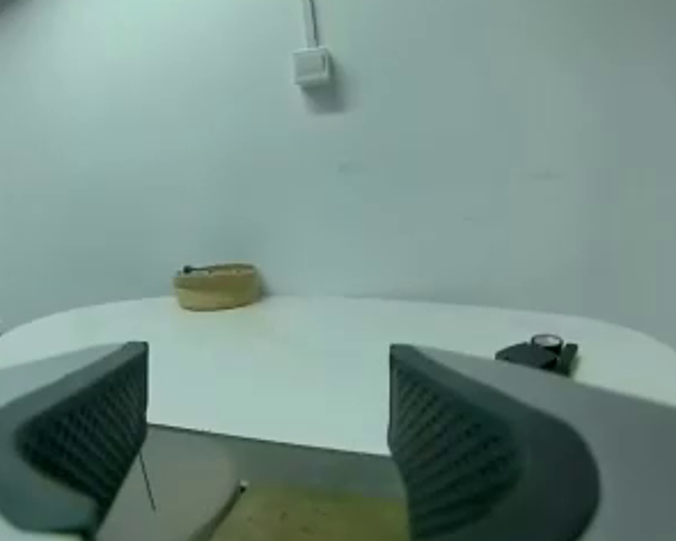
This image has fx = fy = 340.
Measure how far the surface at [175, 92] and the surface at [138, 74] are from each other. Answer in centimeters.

19.0

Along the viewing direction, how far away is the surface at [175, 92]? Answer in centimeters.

87.2

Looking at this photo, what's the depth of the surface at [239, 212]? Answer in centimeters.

91.4

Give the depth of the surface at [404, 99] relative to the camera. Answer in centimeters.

76.8

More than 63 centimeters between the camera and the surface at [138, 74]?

yep

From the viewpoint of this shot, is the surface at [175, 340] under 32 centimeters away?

nope

